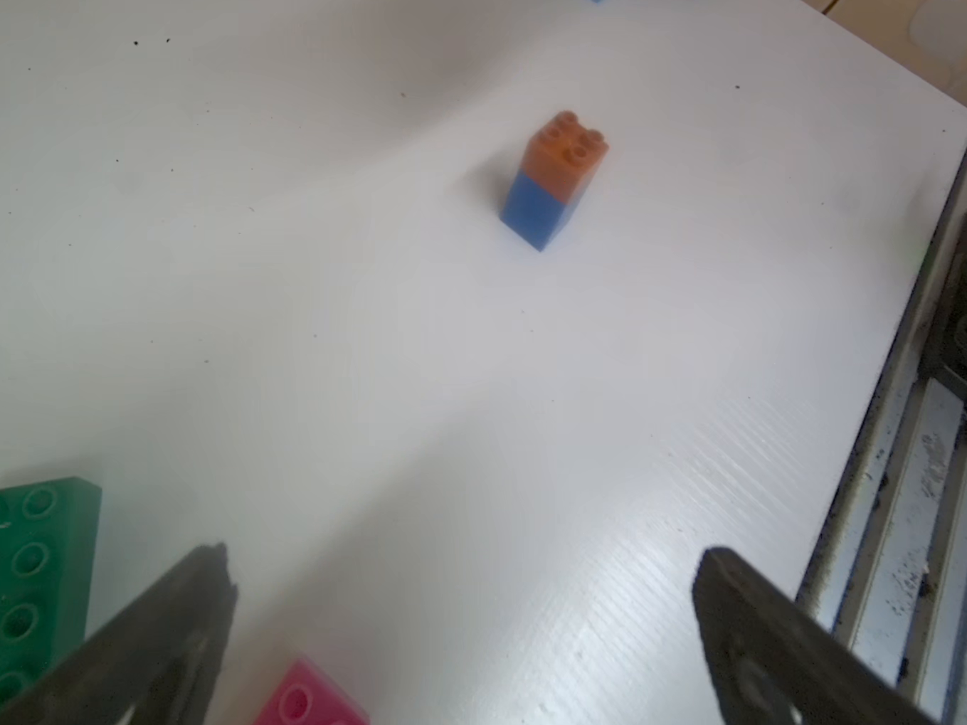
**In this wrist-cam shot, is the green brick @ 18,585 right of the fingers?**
No.

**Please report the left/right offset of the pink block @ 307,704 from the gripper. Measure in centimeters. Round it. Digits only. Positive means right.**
-5

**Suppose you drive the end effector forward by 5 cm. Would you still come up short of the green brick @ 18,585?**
No.

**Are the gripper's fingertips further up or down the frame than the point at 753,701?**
Up.

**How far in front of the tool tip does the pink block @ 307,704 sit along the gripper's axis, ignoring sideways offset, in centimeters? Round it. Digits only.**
2

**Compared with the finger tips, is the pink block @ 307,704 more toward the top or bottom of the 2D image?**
Bottom.

